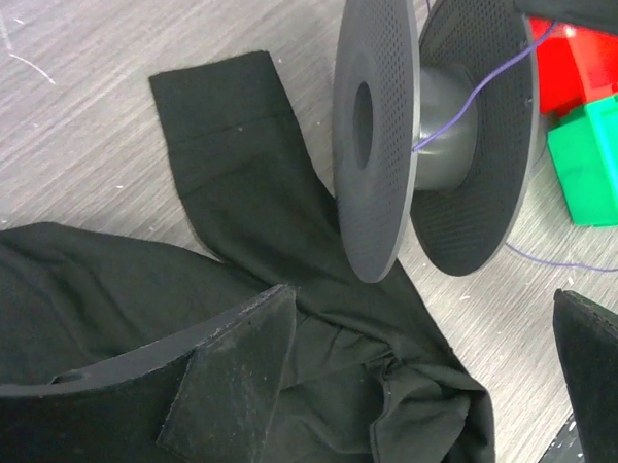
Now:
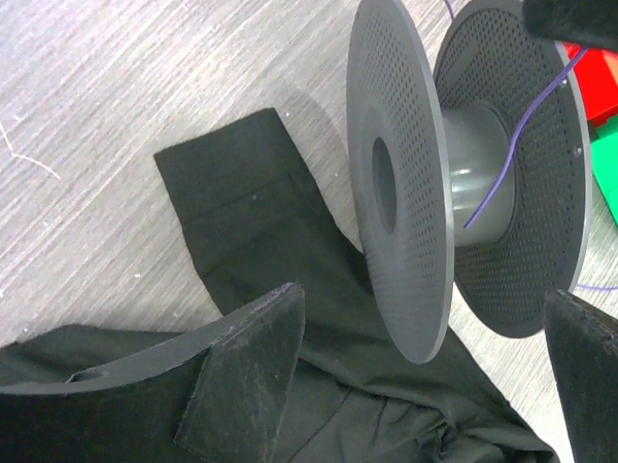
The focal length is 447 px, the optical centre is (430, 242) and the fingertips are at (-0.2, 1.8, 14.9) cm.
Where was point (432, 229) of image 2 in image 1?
[399, 171]
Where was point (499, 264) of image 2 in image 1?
[451, 209]
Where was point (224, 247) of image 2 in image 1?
[205, 172]
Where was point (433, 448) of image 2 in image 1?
[378, 372]
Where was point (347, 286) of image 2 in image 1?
[318, 224]
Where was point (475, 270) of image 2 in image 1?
[430, 212]
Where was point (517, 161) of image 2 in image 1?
[481, 115]
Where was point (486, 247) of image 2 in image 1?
[443, 194]
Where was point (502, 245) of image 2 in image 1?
[457, 193]
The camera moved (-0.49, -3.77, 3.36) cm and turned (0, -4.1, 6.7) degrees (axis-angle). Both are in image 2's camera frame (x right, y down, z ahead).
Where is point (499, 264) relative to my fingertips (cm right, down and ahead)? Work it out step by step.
Same point in image 1: (451, 209)
Lens distortion: small
Without the rotation = (451, 209) rotated by (0, 4.1, -6.7) degrees = (479, 205)
Parallax in y = 205 - 264 = -59 px
Pixels from centre = 205 - 242 = -37 px
Depth = (focal length * move down - pixels from centre * move ahead) / parallax = (447 * (-3.77) - (-37) * 3.36) / (-59) = (-1685.19 - (-124.32)) / (-59) = -1560.87 / (-59) = 26.5 cm
Right of the camera = (x - centre x) * depth / focal length = (499 - 430) * 26.5 / 447 = 4.1 cm
Down from the camera = (y - centre y) * depth / focal length = (264 - 242) * 26.5 / 447 = 1.3 cm
From the fingertips = (right, down, depth) - fingertips = (4.1, 1.3, 26.5) - (-0.2, 1.8, 14.9) = (4.3, -0.5, 11.6) cm
Would the fingertips close on that exact spot? no
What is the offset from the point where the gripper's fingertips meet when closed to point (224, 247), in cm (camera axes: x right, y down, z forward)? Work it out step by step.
Same point in image 1: (205, 172)
Lens distortion: small
Without the rotation = (205, 172) rotated by (0, 4.1, -6.7) degrees = (237, 198)
Parallax in y = 198 - 247 = -49 px
Pixels from centre = 198 - 242 = -44 px
Depth = (focal length * move down - pixels from centre * move ahead) / parallax = (447 * (-3.77) - (-44) * 3.36) / (-49) = (-1685.19 - (-147.84)) / (-49) = -1537.35 / (-49) = 31.4 cm
Right of the camera = (x - centre x) * depth / focal length = (224 - 430) * 31.4 / 447 = -14.5 cm
Down from the camera = (y - centre y) * depth / focal length = (247 - 242) * 31.4 / 447 = 0.4 cm
From the fingertips = (right, down, depth) - fingertips = (-14.5, 0.4, 31.4) - (-0.2, 1.8, 14.9) = (-14.3, -1.4, 16.5) cm
Would the fingertips close on that exact spot? no
